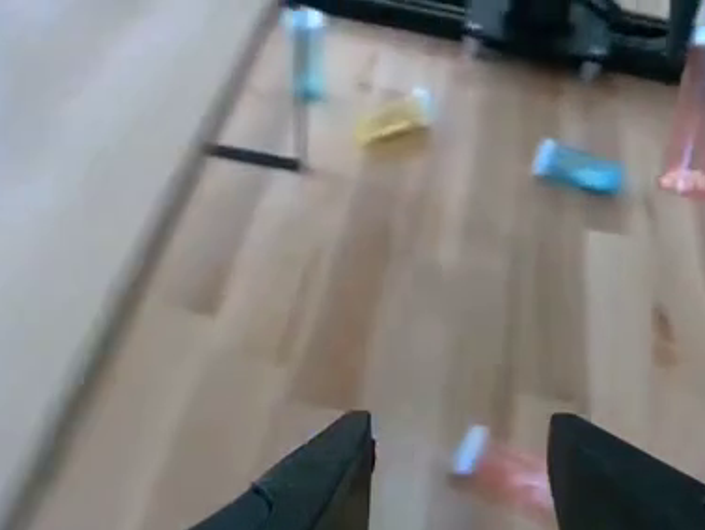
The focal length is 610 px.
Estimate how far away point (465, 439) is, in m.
0.329
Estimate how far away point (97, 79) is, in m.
0.231
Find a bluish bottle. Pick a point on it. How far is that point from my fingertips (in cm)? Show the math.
Where the fingertips would meet: pixel (472, 443), depth ≈ 11.0 cm
Bluish bottle: pixel (571, 167), depth ≈ 44.3 cm
Ahead = object depth − fingertip depth = 44.3 − 11.0 = 33.3 cm
Right of the fingertips ≈ 10.4 cm
Down from the fingertips ≈ -14.4 cm
Distance = √(ahead² + right² + down²) = √(33.3² + 10.4² + (-14.4)²) = 37.7 cm
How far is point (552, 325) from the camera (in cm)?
37.8
